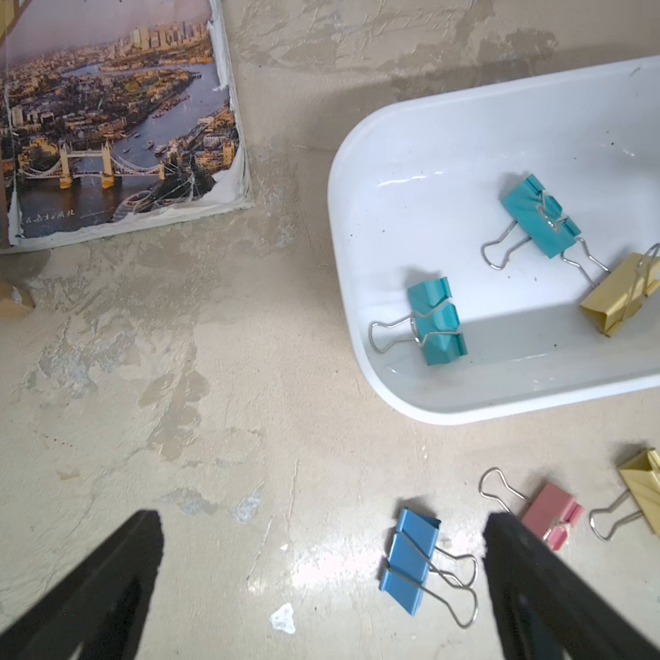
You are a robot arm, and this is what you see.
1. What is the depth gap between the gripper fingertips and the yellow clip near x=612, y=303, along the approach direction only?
0.151 meters
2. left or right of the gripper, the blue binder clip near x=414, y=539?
Right
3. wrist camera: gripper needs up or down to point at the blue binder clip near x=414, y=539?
Down
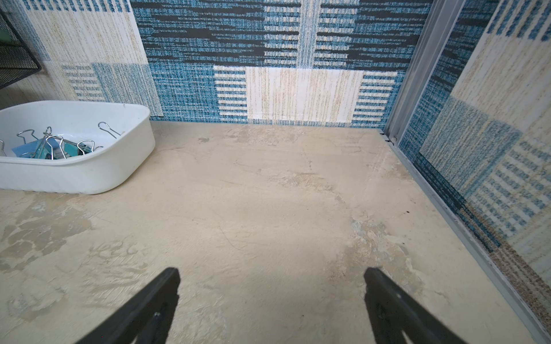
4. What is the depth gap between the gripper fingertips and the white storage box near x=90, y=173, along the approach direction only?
0.158 meters
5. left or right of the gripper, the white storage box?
Left
